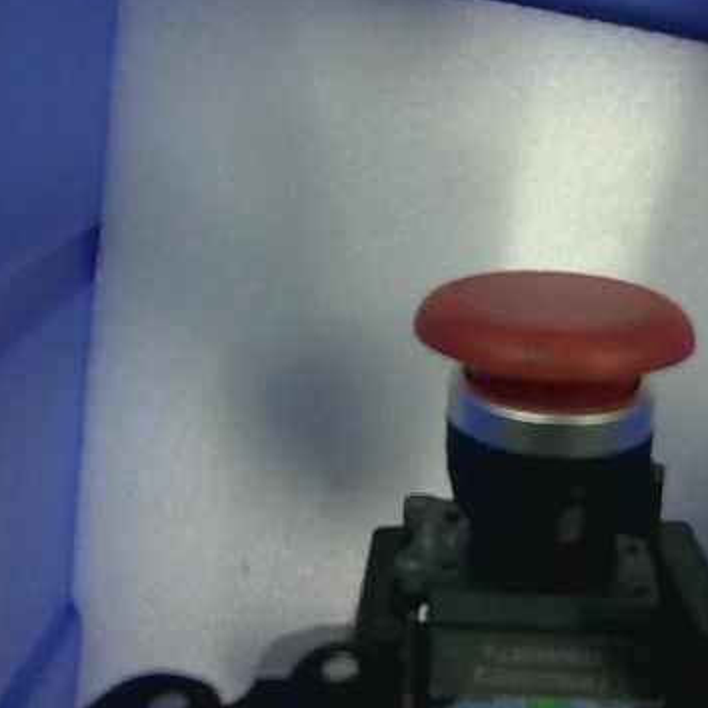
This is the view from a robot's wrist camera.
the red-capped button at <553, 341> distance to camera	131 mm
length estimate for the red-capped button at <553, 341>	40 mm
